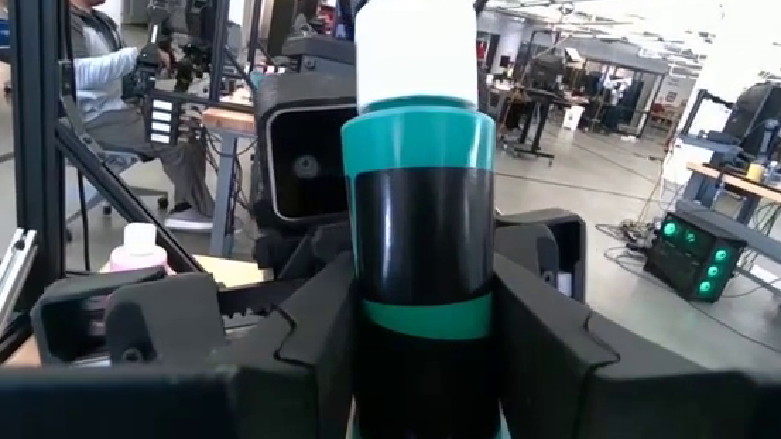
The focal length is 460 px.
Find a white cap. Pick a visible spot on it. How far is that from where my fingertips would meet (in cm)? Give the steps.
Where the fingertips would meet: at (425, 271), depth ≈ 10.9 cm
White cap: at (415, 28), depth ≈ 8.8 cm
Ahead = object depth - fingertip depth = 8.8 - 10.9 = -2.1 cm
Right of the fingertips ≈ -0.4 cm
Down from the fingertips ≈ -5.0 cm
Straight-line distance = √(ahead² + right² + down²) = √((-2.1)² + (-0.4)² + (-5.0)²) = 5.4 cm
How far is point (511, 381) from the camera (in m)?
0.085
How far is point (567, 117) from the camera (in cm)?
572.7
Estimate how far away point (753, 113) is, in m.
3.393
